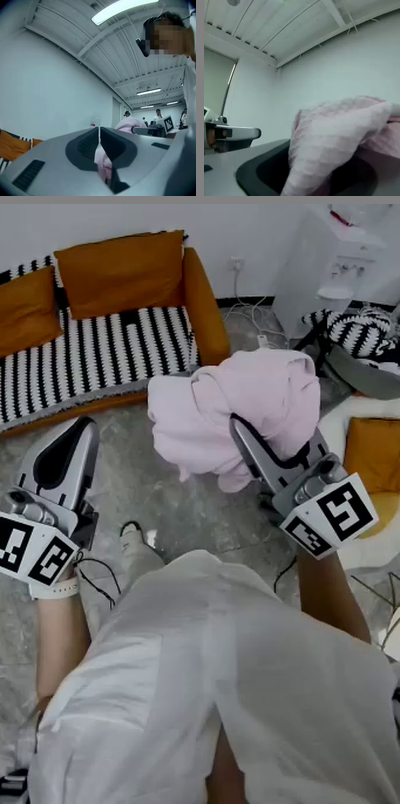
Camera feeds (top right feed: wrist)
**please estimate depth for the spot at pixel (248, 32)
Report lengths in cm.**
156.8 cm.

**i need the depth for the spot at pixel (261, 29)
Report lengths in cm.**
151.2 cm.

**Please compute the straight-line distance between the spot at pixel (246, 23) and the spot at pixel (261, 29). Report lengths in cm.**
27.1 cm.

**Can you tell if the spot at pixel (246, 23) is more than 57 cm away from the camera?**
Yes.

